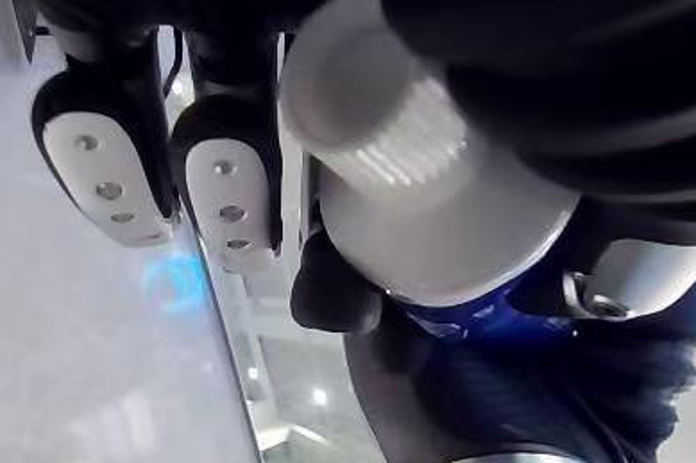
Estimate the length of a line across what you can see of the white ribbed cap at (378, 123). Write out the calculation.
Physical span: about 3.0 cm
Opposite edges: (305, 23), (436, 202)
Span in the image = sqrt((436 - 305)^2 + (202 - 23)^2) = 222 px
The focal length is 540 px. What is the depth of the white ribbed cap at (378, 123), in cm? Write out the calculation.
Distance from the camera = focal length * physical span / span in the image = 540 * 3.0 / 222 = 7.3 cm
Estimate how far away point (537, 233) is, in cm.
8.1
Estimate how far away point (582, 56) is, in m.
0.049
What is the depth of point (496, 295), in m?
0.132
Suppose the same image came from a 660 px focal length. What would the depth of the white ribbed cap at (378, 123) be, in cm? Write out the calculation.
Distance from the camera = focal length * physical span / span in the image = 660 * 3.0 / 222 = 8.9 cm
